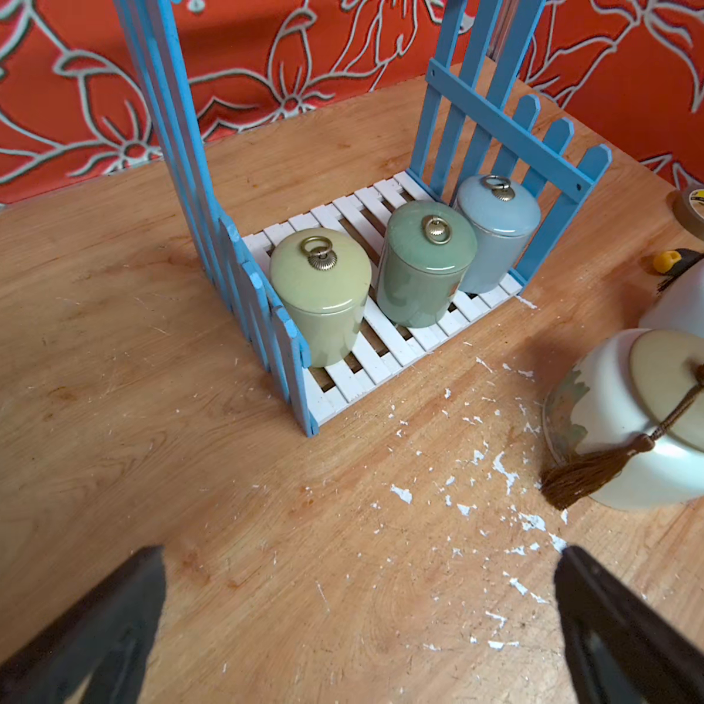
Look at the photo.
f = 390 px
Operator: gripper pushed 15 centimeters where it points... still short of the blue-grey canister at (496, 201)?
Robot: Yes.
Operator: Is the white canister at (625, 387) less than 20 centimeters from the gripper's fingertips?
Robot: No.
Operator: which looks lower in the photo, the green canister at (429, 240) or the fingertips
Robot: The fingertips.
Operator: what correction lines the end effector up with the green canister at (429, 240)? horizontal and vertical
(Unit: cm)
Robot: 6.1 right and 0.9 up
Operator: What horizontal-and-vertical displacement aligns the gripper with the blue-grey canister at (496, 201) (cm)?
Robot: 12.8 right and 3.1 up
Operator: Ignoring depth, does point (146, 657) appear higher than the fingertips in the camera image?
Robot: No.
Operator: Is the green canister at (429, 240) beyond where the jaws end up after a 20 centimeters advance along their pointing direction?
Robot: Yes.
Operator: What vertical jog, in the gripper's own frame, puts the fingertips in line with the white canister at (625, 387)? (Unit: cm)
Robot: 7.5 down
